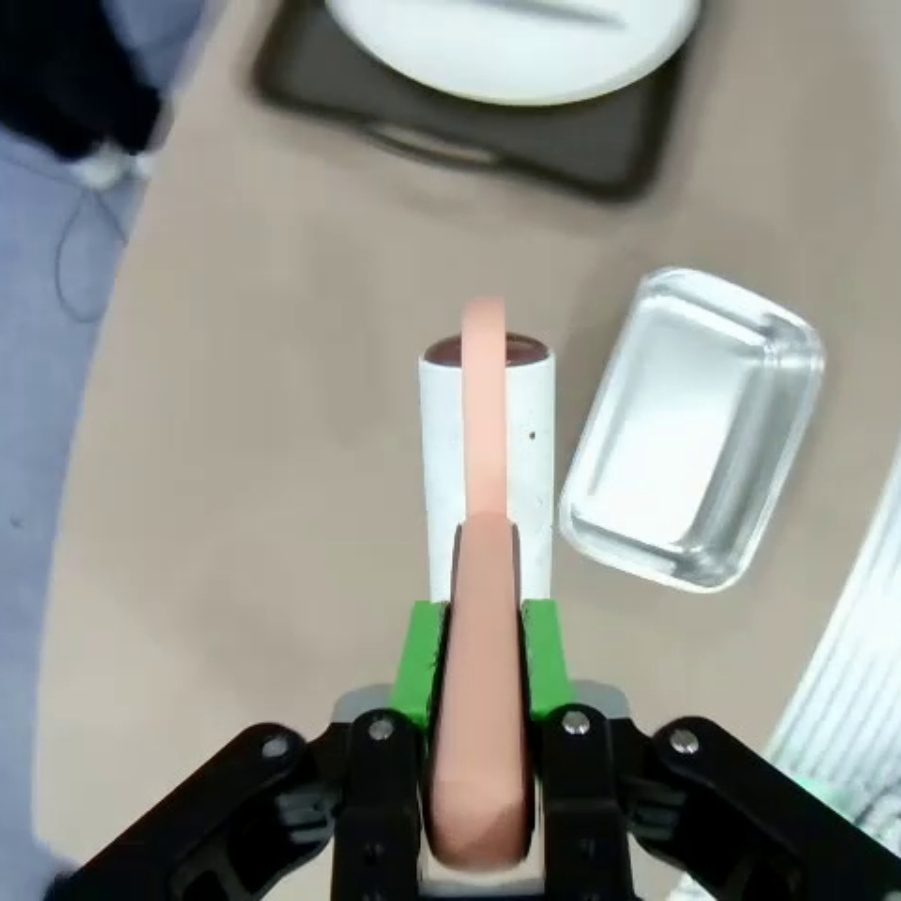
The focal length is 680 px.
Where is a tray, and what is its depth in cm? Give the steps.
Position in the image: (706, 395)
Opposite edges: (637, 574), (748, 291)
Apparent size = sqrt((748 - 637)^2 + (574 - 291)^2) = 304 px
True size ≈ 18.8 cm
Depth = focal length * true size / apparent size = 680 * 18.8 / 304 = 42.1 cm
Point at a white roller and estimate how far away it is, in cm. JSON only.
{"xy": [532, 376], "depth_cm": 18.9}
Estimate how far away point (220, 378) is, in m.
0.452
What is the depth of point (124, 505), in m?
0.467
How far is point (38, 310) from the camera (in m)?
1.331
